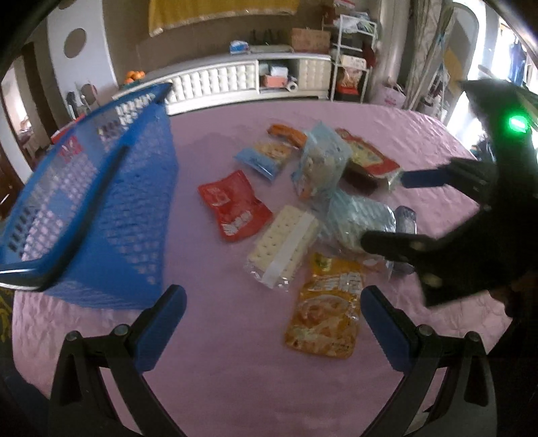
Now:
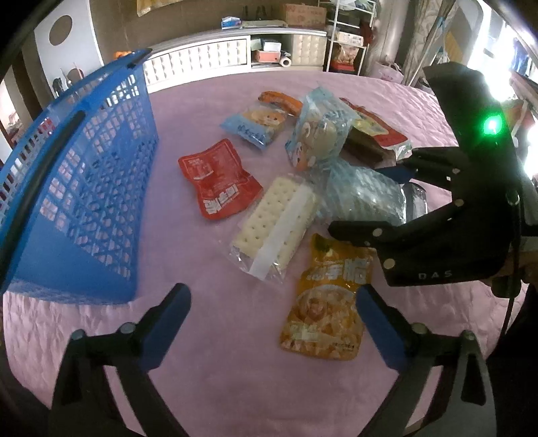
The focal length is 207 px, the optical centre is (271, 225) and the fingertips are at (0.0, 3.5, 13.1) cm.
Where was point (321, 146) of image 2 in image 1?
[321, 179]
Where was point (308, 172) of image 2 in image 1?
[311, 201]
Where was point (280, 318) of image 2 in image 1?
[285, 322]
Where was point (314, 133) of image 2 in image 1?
[316, 167]
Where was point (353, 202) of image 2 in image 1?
[349, 226]
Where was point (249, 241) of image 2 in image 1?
[261, 256]
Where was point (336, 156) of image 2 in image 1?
[334, 186]
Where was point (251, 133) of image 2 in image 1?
[261, 165]
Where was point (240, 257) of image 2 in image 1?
[254, 270]
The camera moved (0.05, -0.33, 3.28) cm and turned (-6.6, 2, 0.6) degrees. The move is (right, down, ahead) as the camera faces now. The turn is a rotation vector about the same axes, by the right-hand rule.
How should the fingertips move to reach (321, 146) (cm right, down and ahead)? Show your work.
Match in image 1: (321, 179)
Lens distortion: small
With the camera's turn undone = (321, 179) rotated by (6.6, -2, -0.6) degrees = (314, 153)
Shift in x = 314 - 321 = -7 px, too small to triangulate
Estimated depth: about 17.0 cm
Right of the camera: about 4.4 cm
Down from the camera: about -6.9 cm
Offset = (right, down, depth) - fingertips = (4.4, -6.9, 17.0) - (0.0, 3.5, 13.1) = (4.4, -10.4, 3.9) cm
Between the fingers? no
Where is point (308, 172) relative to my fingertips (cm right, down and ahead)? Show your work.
Match in image 1: (311, 201)
Lens distortion: small
With the camera's turn undone = (311, 201) rotated by (6.6, -2, -0.6) degrees = (304, 176)
Shift in x = 304 - 308 = -4 px, too small to triangulate
Estimated depth: about 19.0 cm
Right of the camera: about 3.5 cm
Down from the camera: about -5.0 cm
Offset = (right, down, depth) - fingertips = (3.5, -5.0, 19.0) - (0.0, 3.5, 13.1) = (3.5, -8.5, 5.9) cm
Between the fingers? no
